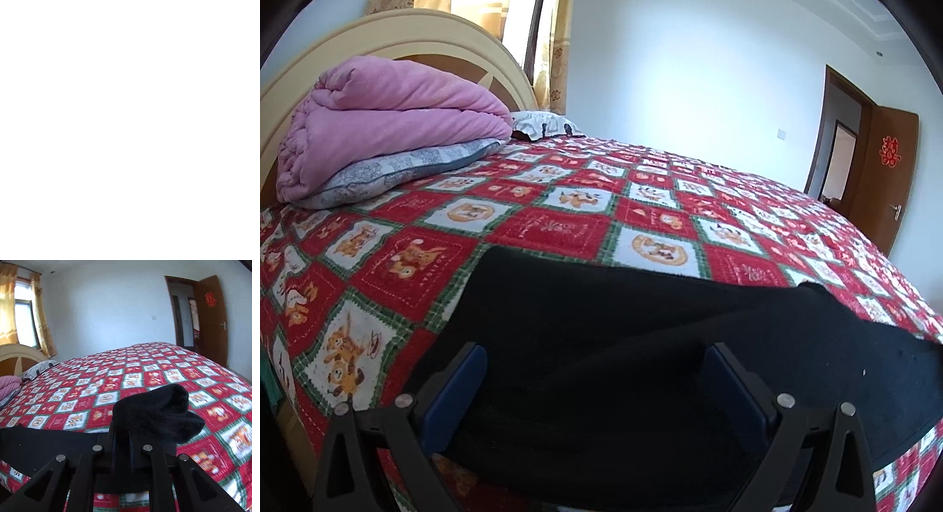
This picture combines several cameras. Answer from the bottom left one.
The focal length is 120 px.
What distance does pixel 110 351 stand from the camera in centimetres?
144.3

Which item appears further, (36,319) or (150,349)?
(36,319)

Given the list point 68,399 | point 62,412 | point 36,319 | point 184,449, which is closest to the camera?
point 184,449

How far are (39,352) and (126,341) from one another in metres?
1.660

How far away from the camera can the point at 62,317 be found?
1994 millimetres

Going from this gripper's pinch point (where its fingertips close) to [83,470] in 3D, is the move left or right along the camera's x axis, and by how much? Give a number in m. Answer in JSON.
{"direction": "left", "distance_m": 0.019}

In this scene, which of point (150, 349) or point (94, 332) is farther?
point (94, 332)

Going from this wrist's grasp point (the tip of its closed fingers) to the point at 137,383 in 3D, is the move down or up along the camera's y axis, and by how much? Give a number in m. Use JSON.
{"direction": "up", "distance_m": 0.055}

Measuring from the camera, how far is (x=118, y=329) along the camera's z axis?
2.218 meters

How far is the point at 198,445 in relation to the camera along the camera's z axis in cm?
16.6

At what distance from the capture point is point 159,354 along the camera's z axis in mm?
882

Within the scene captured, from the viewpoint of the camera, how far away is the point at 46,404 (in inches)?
17.88

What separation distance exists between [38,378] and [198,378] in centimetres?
132.4

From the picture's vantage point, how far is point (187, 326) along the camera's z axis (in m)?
3.425

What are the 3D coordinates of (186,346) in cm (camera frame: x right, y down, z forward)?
(213.9, -139.8, 366.4)

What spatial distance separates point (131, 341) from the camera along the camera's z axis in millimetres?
2330

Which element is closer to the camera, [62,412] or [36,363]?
[62,412]

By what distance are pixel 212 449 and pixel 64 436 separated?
330 millimetres

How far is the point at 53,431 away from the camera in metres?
0.271

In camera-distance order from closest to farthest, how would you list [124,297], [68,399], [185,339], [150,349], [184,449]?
[184,449], [68,399], [150,349], [124,297], [185,339]

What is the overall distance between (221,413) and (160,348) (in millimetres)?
907

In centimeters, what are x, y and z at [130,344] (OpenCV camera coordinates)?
(10.3, -85.0, 235.9)

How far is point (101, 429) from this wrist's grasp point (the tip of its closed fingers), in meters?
0.174

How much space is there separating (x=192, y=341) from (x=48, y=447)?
15.267 ft

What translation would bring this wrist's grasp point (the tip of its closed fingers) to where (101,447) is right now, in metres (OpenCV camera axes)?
(-0.012, -0.001, -0.050)

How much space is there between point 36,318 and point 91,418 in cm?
212.4

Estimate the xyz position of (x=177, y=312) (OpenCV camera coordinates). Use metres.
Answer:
(1.672, -2.404, 3.074)
